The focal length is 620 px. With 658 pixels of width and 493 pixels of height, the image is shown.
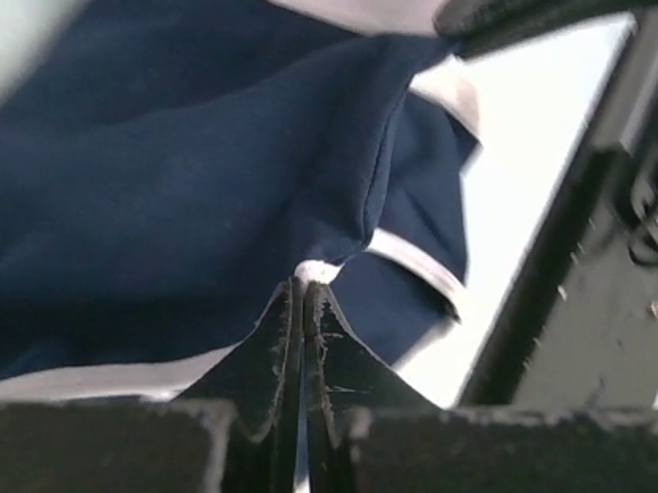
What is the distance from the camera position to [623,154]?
0.364 meters

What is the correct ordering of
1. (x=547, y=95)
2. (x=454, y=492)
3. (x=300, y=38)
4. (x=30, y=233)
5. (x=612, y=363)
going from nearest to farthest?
1. (x=454, y=492)
2. (x=30, y=233)
3. (x=300, y=38)
4. (x=547, y=95)
5. (x=612, y=363)

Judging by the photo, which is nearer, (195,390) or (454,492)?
(454,492)

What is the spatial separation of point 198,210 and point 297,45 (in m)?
0.057

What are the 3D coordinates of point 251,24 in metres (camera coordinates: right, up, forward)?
(-0.023, 0.065, 0.177)

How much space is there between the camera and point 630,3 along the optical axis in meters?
0.129

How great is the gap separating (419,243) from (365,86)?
105mm

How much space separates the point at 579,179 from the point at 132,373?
29.5cm

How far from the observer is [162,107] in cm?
17.0

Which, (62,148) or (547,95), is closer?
(62,148)

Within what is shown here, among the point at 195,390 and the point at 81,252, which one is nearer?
the point at 195,390

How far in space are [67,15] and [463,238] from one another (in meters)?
0.176

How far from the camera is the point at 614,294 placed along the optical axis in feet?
1.185

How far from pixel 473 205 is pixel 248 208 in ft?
0.518

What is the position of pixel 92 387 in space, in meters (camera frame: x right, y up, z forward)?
(-0.063, -0.037, 0.163)

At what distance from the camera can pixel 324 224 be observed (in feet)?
0.539

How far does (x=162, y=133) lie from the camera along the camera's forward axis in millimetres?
160

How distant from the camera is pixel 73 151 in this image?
0.157 m

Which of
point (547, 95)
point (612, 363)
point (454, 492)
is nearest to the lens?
point (454, 492)

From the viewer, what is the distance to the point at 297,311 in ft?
0.414

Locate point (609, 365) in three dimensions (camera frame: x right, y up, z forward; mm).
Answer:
(161, -68, 361)

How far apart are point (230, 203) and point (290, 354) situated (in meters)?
0.072

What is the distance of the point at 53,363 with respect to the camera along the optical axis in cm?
16.2
